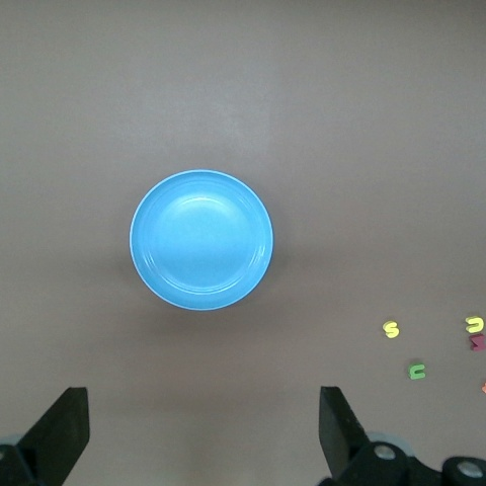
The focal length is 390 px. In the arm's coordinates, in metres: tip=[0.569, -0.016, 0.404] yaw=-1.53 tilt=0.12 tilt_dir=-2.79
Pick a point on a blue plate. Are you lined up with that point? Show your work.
Blue plate: pixel (200, 232)
Where the gripper would land: (211, 234)
Offset right in the image: about -0.016 m
Offset up in the image: about 0.004 m
Image right, in the arm's axes = (cos(yaw), sin(yaw)) = (cos(-1.53), sin(-1.53)) = (0.041, -0.999)
Image up, in the arm's axes = (-sin(yaw), cos(yaw)) = (0.999, 0.041)
Move = offset right * image right + offset up * image up = -0.016 * (0.041, -0.999) + 0.004 * (0.999, 0.041) = (0.003, 0.016) m
Goal = tip + move = (0.569, -0.016) + (0.003, 0.016) = (0.572, 0.000) m
Length of the move = sqrt(0.003^2 + 0.016^2) = 0.016 m
Lined up (within 0.02 m)? 0.016 < 0.02, so yes
